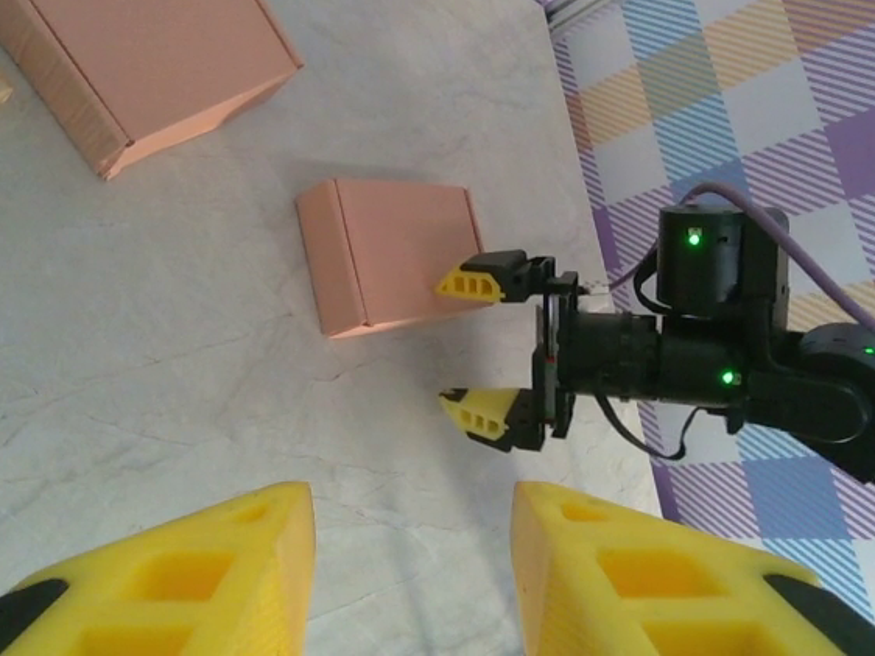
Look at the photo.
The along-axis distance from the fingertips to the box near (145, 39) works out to 29.1 centimetres.
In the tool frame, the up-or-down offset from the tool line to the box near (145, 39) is 4.7 centimetres up.
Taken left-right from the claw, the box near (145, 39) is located 14.5 centimetres left.
